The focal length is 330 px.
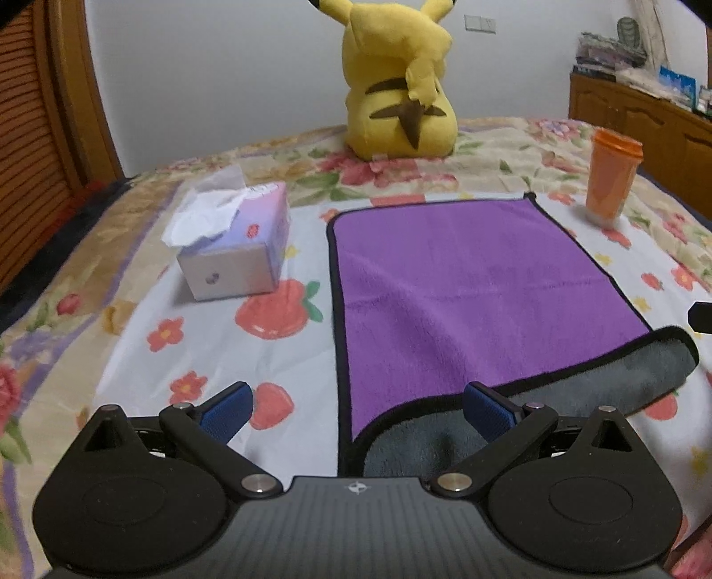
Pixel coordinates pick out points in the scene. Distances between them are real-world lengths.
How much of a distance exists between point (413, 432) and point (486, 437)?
0.06 m

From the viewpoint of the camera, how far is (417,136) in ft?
1.81

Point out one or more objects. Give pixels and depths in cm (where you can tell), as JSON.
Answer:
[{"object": "tissue box", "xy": [236, 250], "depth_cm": 26.9}, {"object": "wooden cabinet", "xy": [645, 116]}, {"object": "purple towel", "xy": [467, 285], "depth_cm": 28.1}]

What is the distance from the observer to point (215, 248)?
267 mm

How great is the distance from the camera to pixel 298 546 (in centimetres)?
4.2

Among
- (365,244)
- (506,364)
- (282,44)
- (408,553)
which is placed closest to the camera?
(408,553)

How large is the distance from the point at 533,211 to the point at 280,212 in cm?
32.2

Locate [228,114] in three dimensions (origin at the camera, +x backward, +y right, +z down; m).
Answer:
(-1.303, -0.636, -0.935)

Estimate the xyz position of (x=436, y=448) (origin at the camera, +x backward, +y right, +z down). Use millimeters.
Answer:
(-163, 41, 75)

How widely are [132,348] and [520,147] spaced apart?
0.84m

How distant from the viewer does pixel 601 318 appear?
0.780 ft

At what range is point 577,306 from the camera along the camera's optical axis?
25.2 centimetres

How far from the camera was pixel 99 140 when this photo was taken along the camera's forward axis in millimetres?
1099

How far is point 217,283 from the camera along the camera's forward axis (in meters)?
0.29

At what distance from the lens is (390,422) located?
0.16m

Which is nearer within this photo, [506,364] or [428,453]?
[428,453]

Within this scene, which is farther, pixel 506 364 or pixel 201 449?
pixel 506 364

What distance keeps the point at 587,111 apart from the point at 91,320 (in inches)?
82.76
